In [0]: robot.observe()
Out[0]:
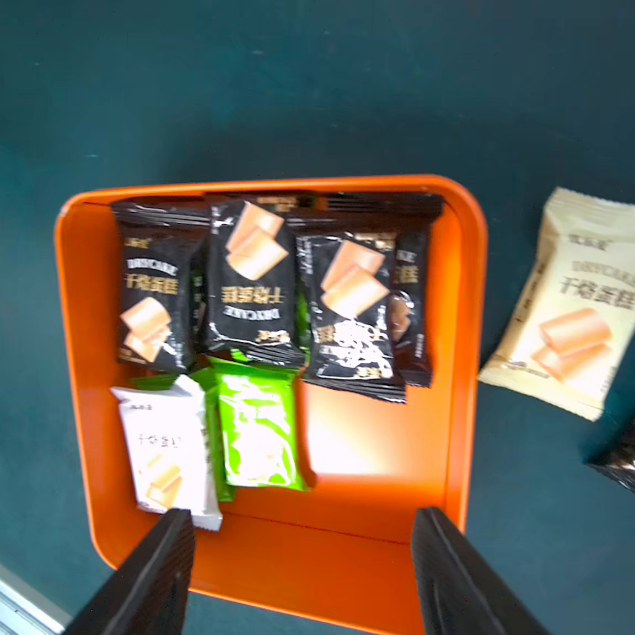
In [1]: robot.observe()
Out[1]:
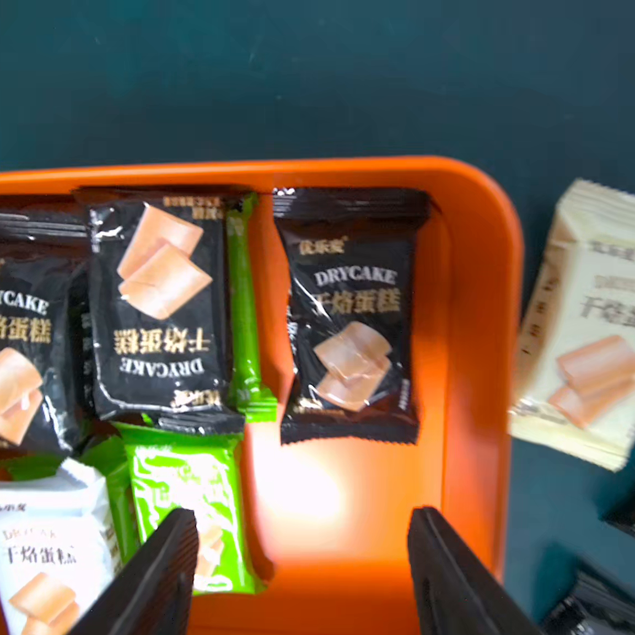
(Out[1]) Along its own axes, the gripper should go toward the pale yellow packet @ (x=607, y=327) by 107 millimeters to the right and 29 millimeters up.
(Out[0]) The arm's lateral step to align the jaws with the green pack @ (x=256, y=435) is 23 millimeters to the left.
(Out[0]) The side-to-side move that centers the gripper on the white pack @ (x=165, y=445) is 73 millimeters to the left.
